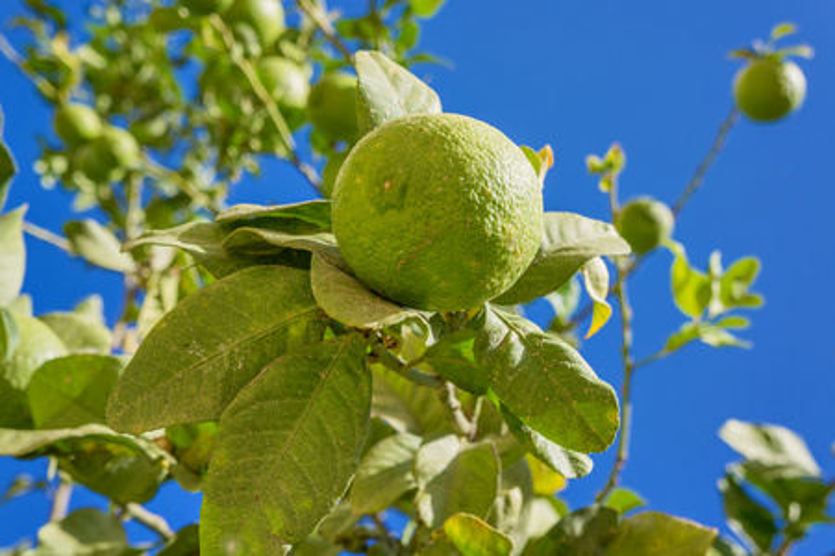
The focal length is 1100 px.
Tell me how wide the green lemon at (437, 212) is. Answer in mm. Just the number.
59
Please tell me the depth of the green lemon at (437, 212) as seen from the camera. Answer in mm. Just the number.
303
Tell me how far into the scene the green leaf at (215, 347) sits, measured from the camera. Answer in mm. Just the number.
321
